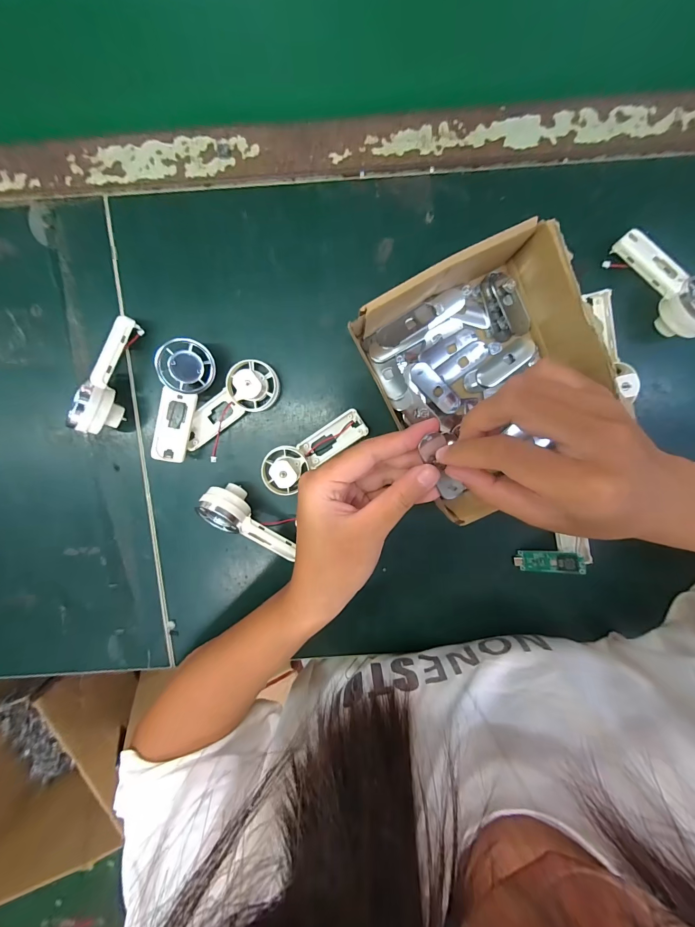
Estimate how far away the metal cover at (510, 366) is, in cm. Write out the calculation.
Edge pixels: (477, 382), (534, 344)
Real span: about 5.5 cm
Apparent span = sqrt((534 - 477)^2 + (382 - 344)^2) = 69 px
Focal length: about 340 px
Depth = focal length * real span / apparent span = 340 * 5.5 / 69 = 27.1 cm
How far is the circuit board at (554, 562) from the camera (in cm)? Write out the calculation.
Edge pixels: (513, 560), (586, 563)
Real span: about 6.3 cm
Apparent span = sqrt((586 - 513)^2 + (563 - 560)^2) = 73 px
Depth = focal length * real span / apparent span = 340 * 6.3 / 73 = 29.3 cm
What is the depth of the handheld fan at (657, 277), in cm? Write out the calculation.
Edge pixels: (631, 229), (694, 338)
Real span: about 9.5 cm
Apparent span = sqrt((694 - 631)^2 + (338 - 229)^2) = 126 px
Depth = focal length * real span / apparent span = 340 * 9.5 / 126 = 25.6 cm
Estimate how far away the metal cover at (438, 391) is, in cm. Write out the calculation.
Edge pixels: (412, 366), (455, 412)
Real span: about 5.1 cm
Apparent span = sqrt((455 - 412)^2 + (412 - 366)^2) = 63 px
Depth = focal length * real span / apparent span = 340 * 5.1 / 63 = 27.5 cm
